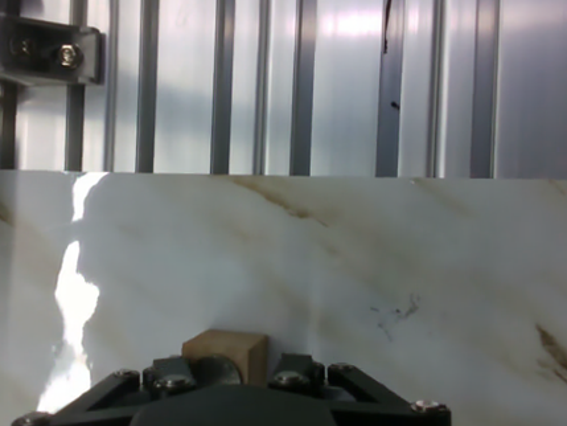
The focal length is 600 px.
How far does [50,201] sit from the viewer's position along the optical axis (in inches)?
12.07

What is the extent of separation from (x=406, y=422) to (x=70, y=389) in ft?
0.759

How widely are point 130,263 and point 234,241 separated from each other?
56 millimetres

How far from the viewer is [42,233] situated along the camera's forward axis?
30.7cm

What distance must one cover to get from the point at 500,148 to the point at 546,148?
0.018 meters

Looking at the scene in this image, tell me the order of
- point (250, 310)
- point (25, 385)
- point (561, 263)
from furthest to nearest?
point (25, 385) > point (250, 310) > point (561, 263)

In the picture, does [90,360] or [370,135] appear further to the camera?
[90,360]

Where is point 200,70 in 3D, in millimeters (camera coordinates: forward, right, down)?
(294, -41, -71)

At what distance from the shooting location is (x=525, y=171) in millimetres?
268

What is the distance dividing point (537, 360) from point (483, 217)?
0.064 meters

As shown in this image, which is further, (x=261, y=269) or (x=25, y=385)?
(x=25, y=385)

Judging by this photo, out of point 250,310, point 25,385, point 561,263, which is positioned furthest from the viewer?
point 25,385

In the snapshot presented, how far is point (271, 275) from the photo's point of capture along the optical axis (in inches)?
11.27

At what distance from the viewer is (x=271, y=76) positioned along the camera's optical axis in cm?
28.9

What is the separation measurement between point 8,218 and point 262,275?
0.141m

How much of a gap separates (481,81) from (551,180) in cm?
5.2

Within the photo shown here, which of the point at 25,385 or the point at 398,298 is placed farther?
the point at 25,385

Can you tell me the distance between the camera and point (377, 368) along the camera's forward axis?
278 mm

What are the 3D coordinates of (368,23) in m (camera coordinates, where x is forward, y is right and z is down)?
(0.280, 0.039, -0.088)

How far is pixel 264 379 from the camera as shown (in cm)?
28.3

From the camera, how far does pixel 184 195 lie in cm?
29.3

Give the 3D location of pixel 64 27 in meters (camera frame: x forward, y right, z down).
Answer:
(0.291, -0.110, -0.093)

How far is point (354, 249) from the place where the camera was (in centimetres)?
27.9
